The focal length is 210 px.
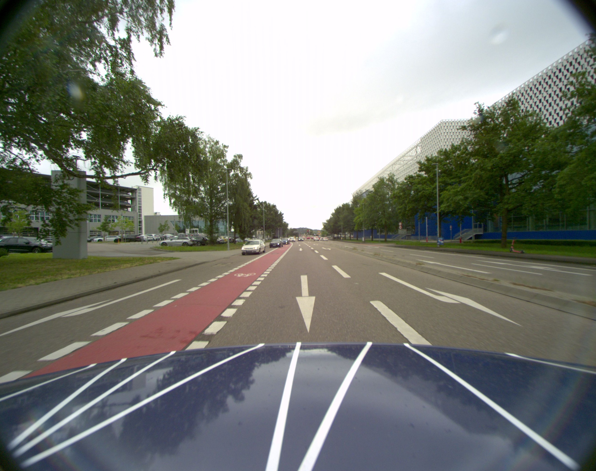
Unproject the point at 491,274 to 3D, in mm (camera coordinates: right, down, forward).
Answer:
(7699, 1474, 8372)

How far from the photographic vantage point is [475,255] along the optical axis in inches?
677

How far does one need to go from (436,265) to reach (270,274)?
8805mm

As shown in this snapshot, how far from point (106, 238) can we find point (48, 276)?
52.3m

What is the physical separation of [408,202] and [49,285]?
33.8 m

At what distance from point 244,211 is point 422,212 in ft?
83.6

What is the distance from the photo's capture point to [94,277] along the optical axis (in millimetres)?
9077

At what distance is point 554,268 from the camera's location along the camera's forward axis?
1019 cm

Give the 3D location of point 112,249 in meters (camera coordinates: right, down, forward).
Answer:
(-23.40, 1.50, 26.22)

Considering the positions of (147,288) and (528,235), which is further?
(528,235)

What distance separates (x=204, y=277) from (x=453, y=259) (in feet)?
49.6

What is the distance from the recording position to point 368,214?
1994 inches

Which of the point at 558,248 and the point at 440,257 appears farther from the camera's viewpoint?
the point at 558,248

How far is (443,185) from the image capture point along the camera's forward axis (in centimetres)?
2640

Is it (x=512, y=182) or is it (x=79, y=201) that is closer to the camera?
(x=79, y=201)

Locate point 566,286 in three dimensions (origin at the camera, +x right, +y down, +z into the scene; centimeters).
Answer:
(824, 150, 645)

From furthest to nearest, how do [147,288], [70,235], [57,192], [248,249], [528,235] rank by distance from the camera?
[528,235]
[248,249]
[70,235]
[57,192]
[147,288]

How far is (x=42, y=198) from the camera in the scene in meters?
10.6

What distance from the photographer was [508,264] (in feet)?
38.1

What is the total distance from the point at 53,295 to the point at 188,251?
61.2 ft

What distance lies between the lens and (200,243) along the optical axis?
107 feet

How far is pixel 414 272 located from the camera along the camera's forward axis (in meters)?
8.65

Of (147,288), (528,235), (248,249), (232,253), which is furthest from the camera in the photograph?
(528,235)
